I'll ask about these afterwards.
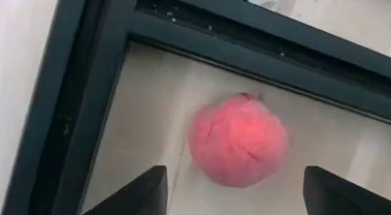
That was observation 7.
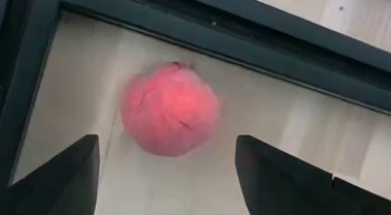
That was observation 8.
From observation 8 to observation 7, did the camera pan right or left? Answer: Left.
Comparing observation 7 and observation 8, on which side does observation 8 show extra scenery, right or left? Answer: Right.
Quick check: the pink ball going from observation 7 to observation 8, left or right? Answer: Left.
